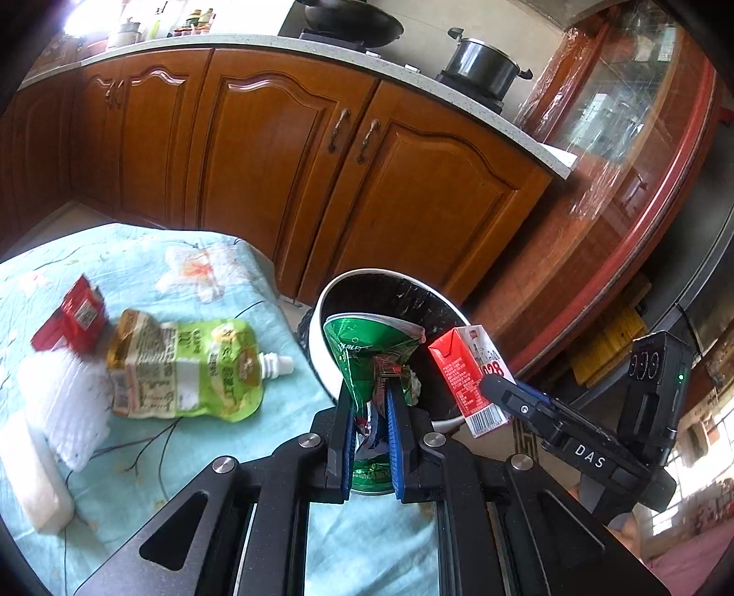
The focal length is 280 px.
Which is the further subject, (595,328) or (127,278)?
(595,328)

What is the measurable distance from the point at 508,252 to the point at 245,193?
781mm

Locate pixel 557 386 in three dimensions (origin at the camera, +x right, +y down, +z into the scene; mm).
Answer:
(856, 327, 1070)

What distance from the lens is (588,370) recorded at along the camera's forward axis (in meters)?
0.835

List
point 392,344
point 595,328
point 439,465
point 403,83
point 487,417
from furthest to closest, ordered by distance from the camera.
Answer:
1. point 595,328
2. point 403,83
3. point 487,417
4. point 392,344
5. point 439,465

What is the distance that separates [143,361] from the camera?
15.0 centimetres

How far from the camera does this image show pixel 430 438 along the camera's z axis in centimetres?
7.8

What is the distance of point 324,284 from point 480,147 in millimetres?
570

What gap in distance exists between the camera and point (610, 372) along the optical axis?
78.4 centimetres

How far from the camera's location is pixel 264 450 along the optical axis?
0.565 feet

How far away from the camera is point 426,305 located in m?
0.367

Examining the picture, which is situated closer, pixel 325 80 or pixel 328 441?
pixel 328 441

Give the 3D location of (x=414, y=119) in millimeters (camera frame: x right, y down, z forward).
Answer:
(94, -418, 500)

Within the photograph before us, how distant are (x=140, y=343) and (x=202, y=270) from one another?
0.121 meters

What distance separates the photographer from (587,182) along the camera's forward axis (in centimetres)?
48.9

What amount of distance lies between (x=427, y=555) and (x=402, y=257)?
675 mm

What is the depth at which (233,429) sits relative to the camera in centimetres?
17.3

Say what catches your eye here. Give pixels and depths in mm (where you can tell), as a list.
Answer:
- red pack [76, 321]
- green spout pouch [193, 367]: 173 mm
- bin [317, 321]
- crumpled green bag [367, 353]: 114 mm
- floral cloth [138, 257]: 230 mm
